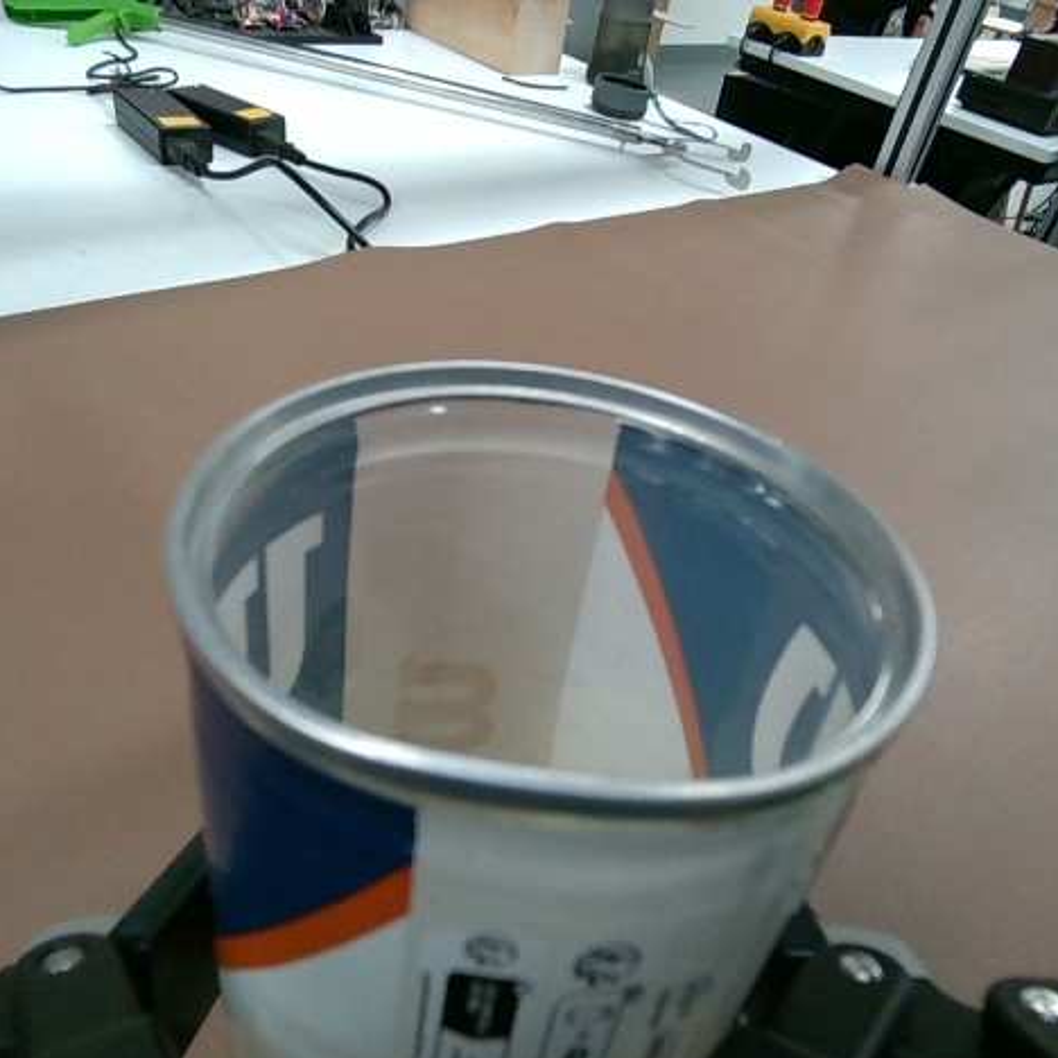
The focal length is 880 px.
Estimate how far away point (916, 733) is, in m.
0.359
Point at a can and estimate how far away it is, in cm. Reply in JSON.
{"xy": [554, 654], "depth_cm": 16.8}
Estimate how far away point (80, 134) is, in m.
0.735
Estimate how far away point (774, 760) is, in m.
0.140
